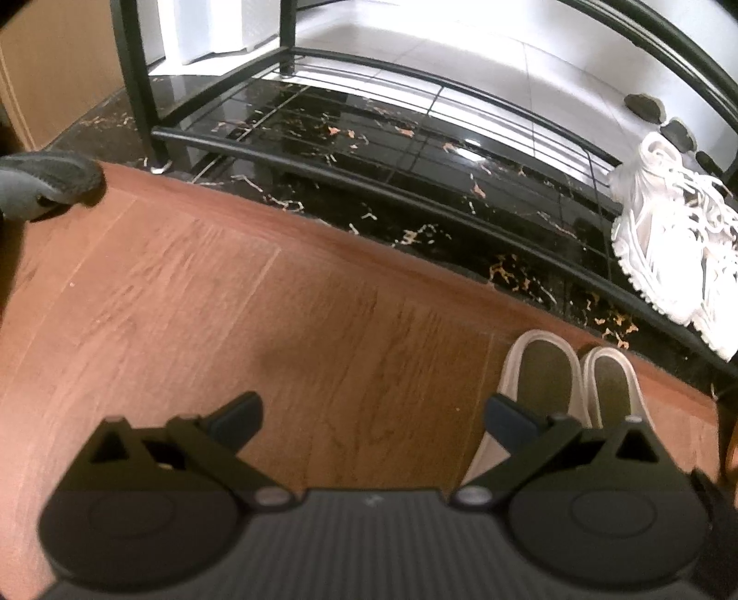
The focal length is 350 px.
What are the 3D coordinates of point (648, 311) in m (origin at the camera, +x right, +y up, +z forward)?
(0.252, 0.002, 0.235)

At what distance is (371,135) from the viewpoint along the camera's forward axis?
1.258 feet

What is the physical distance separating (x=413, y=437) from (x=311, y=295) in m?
0.131

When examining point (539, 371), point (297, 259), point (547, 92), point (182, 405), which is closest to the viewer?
point (182, 405)

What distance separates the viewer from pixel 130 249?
0.853 feet

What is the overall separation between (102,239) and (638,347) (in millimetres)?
570

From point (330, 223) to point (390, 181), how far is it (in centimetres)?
9.1

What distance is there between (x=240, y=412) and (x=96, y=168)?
0.406m

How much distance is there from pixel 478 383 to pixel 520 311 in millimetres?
83

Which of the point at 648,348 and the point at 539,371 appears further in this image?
the point at 648,348

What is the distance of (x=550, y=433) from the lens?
0.081m

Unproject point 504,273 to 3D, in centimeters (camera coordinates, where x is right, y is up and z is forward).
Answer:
(12.4, 3.7, 30.1)

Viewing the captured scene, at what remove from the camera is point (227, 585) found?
3.6 cm

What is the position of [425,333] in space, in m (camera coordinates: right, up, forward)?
(0.041, -0.016, 0.258)

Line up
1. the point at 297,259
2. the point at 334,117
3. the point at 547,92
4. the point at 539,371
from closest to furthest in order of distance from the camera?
the point at 539,371
the point at 297,259
the point at 334,117
the point at 547,92

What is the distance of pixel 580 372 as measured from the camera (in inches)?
9.32

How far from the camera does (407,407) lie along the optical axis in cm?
22.9

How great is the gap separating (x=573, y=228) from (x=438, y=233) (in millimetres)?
189

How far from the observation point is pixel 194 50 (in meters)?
0.475

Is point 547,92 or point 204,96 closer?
point 204,96

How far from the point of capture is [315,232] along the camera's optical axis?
29.3 centimetres

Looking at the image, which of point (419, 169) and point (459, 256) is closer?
point (459, 256)

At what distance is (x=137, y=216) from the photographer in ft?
0.917
